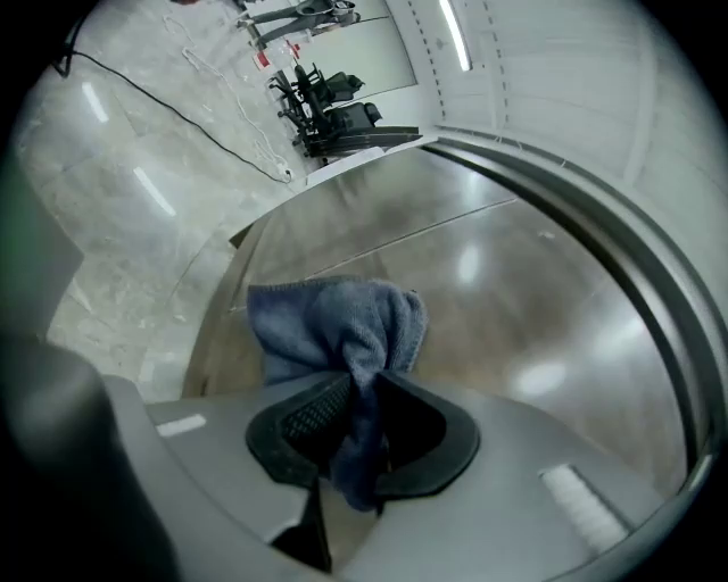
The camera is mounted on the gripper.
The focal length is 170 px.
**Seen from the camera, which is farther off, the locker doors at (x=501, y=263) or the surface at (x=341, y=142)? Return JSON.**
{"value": "surface at (x=341, y=142)"}

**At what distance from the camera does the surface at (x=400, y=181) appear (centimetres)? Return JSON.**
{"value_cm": 27.8}

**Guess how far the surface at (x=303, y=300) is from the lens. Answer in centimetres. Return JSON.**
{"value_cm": 12.6}

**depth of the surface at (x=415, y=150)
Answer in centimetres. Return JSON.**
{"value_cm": 37.4}

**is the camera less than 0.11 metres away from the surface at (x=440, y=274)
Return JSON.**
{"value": false}

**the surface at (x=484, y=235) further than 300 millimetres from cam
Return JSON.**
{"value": false}

